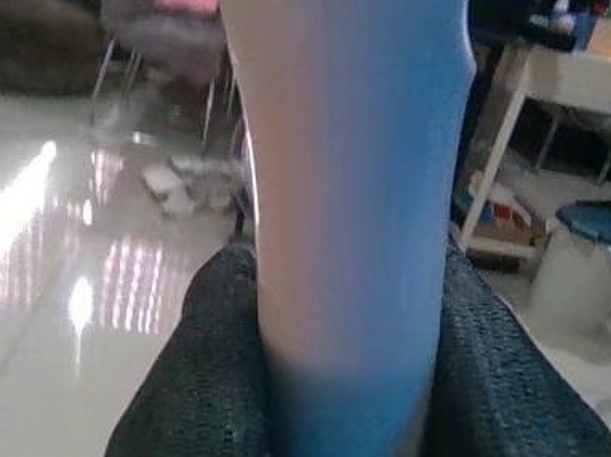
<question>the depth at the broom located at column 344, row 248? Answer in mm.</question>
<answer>Roughly 61 mm from the viewpoint.</answer>
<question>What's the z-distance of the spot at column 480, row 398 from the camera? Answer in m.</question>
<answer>It's 0.065 m away.</answer>
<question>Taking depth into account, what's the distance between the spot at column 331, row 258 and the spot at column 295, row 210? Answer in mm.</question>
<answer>roughly 6 mm</answer>
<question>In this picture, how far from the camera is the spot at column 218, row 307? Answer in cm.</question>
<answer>I'd say 7.3 cm.</answer>
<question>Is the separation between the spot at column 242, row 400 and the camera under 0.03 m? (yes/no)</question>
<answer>no</answer>
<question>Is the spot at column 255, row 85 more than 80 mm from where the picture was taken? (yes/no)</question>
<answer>no</answer>
